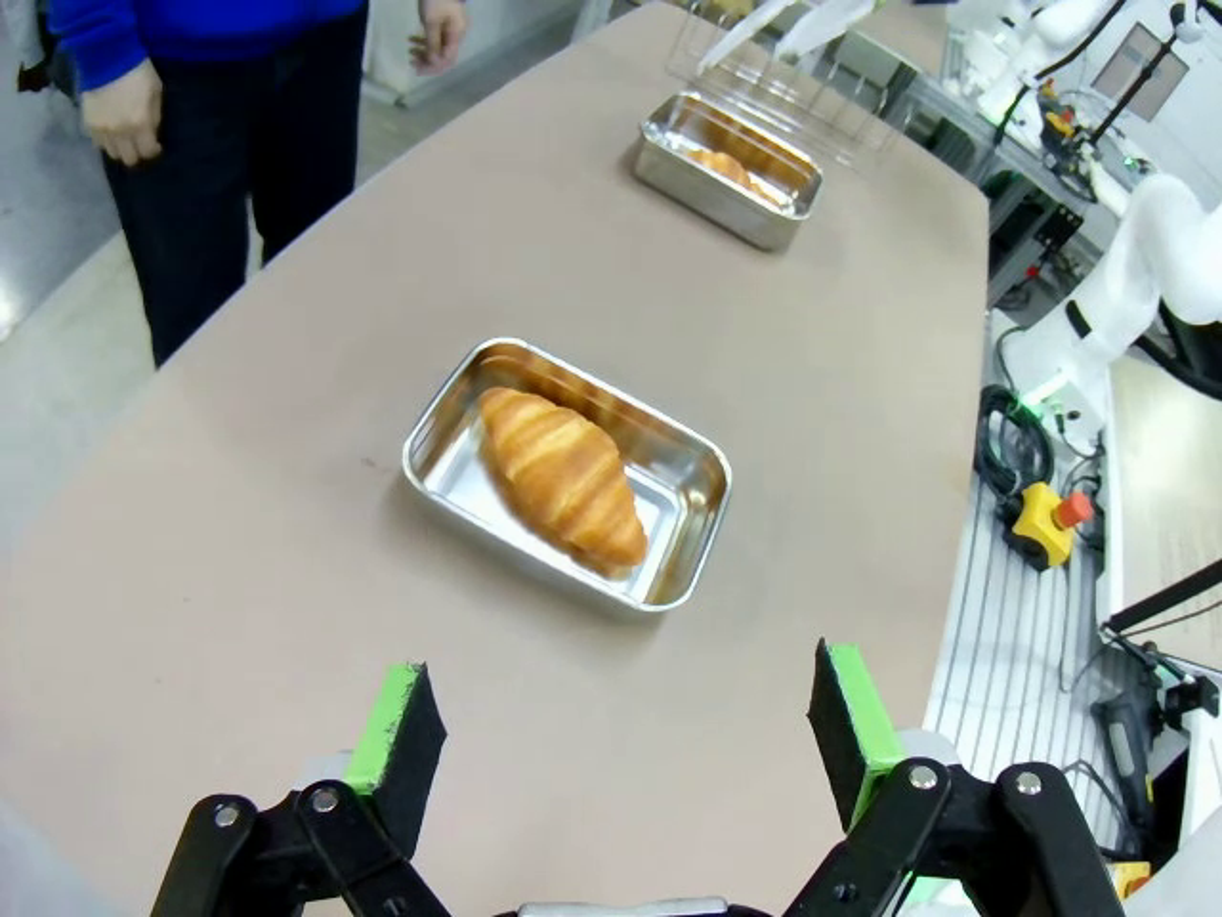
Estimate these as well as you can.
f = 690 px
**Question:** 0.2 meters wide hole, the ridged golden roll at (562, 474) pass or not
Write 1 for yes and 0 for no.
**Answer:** 1

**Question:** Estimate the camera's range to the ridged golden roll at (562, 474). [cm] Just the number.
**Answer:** 41.5

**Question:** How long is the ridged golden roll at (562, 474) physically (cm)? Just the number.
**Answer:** 12.7

